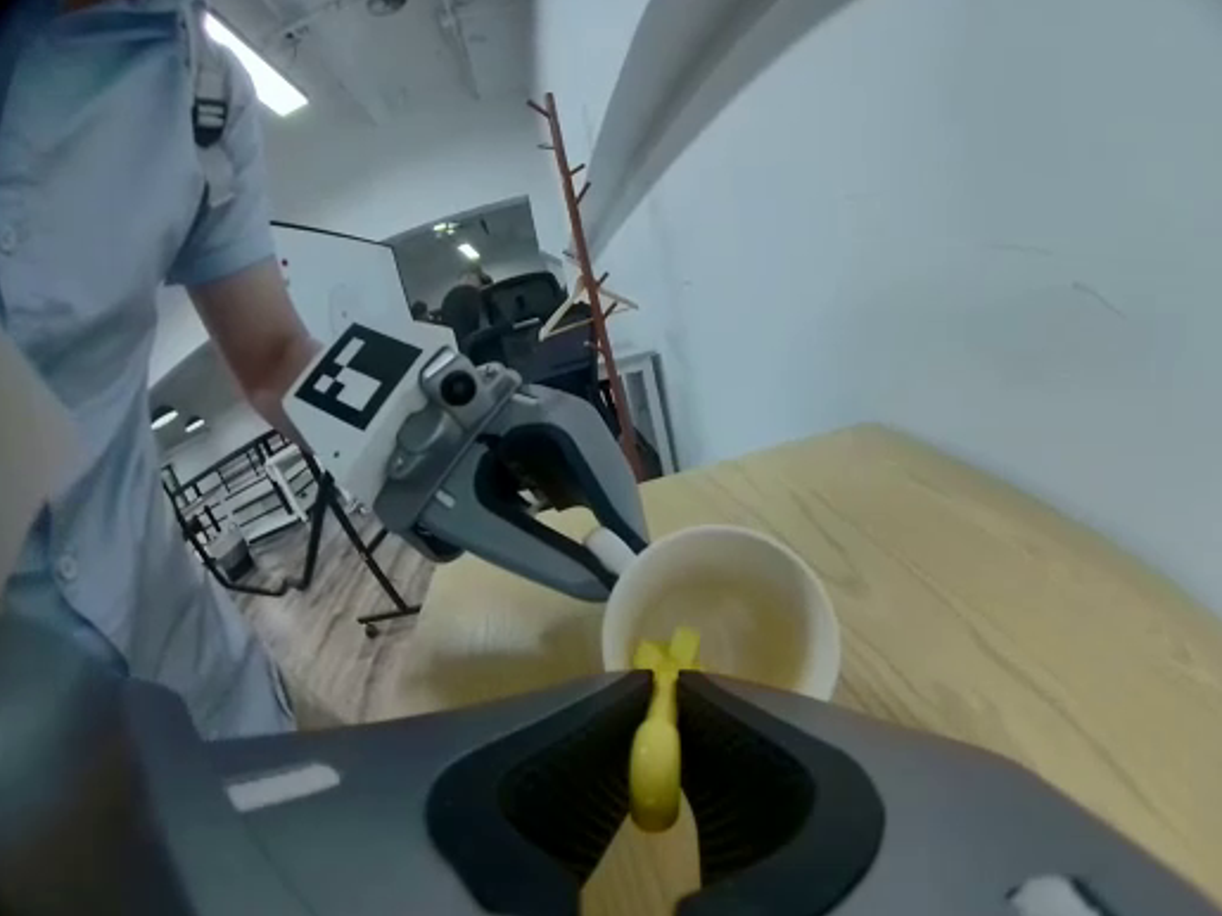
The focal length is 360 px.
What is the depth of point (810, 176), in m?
0.409
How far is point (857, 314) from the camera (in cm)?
45.2
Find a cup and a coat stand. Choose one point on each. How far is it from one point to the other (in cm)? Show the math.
Cup: pixel (720, 606), depth ≈ 13.7 cm
Coat stand: pixel (573, 207), depth ≈ 92.8 cm
Offset in the image plane ≈ 100.8 cm
Depth offset = 92.8 - 13.7 = 79.1 cm
Distance = √(offset in the image plane² + depth offset²) = √(100.8² + 79.1²) = 128.1 cm
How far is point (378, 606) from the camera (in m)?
1.530
